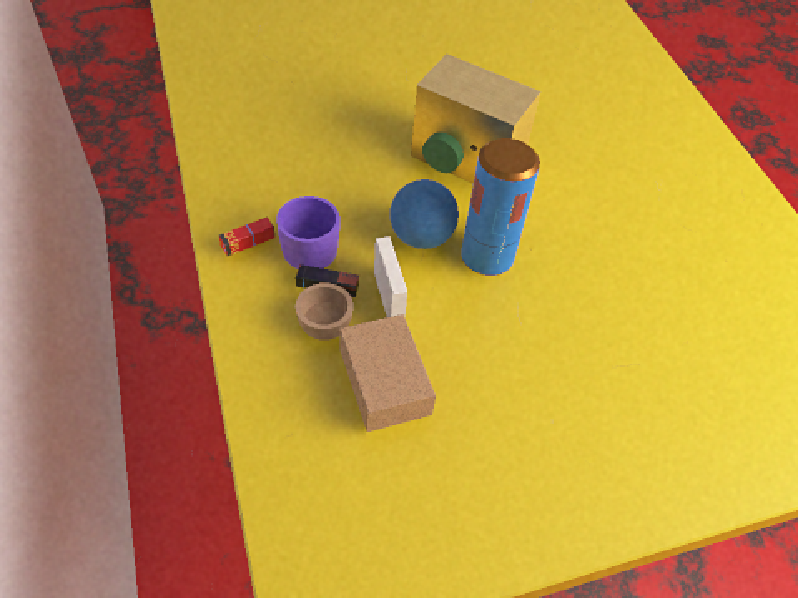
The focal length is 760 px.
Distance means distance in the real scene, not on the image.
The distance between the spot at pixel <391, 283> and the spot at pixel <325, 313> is 7.5 cm.
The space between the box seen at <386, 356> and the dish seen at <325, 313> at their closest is 1.0 cm.
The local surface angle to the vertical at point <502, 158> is 90 degrees.
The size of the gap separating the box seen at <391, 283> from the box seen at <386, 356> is 1.0 cm.
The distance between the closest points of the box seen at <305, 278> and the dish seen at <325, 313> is 0.6 cm.
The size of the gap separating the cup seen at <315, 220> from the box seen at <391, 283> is 3.9 cm.
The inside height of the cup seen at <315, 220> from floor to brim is 4.1 cm.
